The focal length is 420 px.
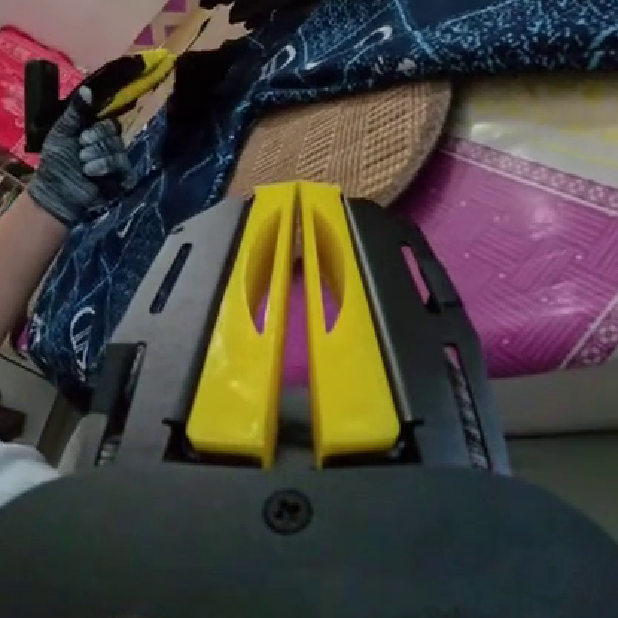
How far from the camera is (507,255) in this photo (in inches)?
7.20

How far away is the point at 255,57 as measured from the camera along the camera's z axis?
1.876 feet

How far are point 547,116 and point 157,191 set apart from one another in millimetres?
493

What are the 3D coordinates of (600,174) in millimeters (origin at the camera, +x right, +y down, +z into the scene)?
(135, -52, 158)

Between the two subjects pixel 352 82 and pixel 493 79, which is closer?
pixel 493 79

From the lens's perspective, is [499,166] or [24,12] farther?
[24,12]

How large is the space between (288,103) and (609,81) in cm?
32.2

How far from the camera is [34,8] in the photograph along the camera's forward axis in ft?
7.060

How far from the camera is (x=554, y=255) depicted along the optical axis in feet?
0.544

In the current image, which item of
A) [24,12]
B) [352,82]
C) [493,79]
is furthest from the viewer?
[24,12]

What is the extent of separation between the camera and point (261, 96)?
0.421 metres

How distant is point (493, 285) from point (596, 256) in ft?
0.156

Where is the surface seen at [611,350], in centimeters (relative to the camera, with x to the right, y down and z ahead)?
(11.5, 2.3, 14.1)

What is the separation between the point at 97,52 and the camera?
2525 mm

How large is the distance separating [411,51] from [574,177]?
14.7 centimetres

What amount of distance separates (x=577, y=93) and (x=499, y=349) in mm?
141

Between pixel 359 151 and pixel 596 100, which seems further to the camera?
pixel 359 151

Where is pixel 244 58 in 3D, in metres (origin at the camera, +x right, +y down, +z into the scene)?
(-0.109, -0.408, 0.604)

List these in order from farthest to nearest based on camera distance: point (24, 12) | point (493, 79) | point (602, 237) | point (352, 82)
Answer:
1. point (24, 12)
2. point (352, 82)
3. point (493, 79)
4. point (602, 237)

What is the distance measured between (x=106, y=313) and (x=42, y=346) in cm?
28.1

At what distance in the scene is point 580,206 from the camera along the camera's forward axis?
16.3 cm

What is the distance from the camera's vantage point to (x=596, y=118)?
0.166m

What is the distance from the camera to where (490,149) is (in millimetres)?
207
